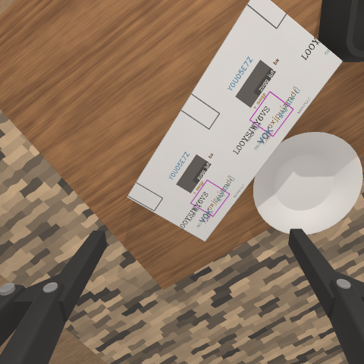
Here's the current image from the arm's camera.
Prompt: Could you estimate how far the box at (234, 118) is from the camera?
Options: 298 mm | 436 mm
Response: 298 mm

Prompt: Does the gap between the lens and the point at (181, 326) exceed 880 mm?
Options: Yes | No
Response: No

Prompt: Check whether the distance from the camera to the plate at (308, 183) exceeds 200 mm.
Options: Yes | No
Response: Yes

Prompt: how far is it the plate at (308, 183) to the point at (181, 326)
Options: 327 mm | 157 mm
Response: 327 mm

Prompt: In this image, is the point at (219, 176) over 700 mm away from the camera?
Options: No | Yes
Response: No

